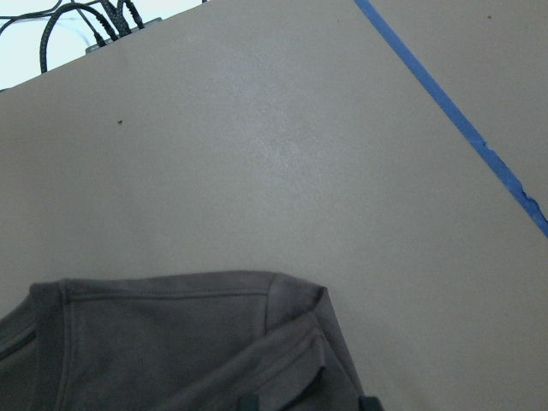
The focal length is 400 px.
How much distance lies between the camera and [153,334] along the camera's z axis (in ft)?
0.785

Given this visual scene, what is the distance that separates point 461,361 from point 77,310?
0.231 meters

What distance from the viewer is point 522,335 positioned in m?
0.224

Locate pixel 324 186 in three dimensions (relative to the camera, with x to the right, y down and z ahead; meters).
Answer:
(0.034, -0.012, 0.269)

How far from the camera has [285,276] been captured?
245mm

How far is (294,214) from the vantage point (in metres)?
0.263

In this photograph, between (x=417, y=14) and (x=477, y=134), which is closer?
(x=477, y=134)

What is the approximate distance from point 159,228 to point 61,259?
6.8cm

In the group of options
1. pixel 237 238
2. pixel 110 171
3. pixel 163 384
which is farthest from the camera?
pixel 110 171

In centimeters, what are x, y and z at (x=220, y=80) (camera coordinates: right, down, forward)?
(-4.3, -9.7, 31.1)

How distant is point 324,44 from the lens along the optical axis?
316 mm

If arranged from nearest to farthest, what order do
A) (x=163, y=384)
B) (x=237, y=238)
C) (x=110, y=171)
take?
1. (x=163, y=384)
2. (x=237, y=238)
3. (x=110, y=171)

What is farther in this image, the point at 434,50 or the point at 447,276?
the point at 434,50

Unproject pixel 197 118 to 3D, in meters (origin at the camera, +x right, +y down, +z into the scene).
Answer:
(-0.059, -0.065, 0.298)

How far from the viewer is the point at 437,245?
0.813ft

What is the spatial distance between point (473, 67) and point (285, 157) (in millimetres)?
158

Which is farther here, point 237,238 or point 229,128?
point 229,128

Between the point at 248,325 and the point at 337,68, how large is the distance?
202 millimetres

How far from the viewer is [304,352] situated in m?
0.227

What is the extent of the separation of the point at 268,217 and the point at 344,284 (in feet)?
0.214

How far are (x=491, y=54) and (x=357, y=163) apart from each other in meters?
0.138

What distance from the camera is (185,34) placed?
1.087ft

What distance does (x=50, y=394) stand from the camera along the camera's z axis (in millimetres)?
231
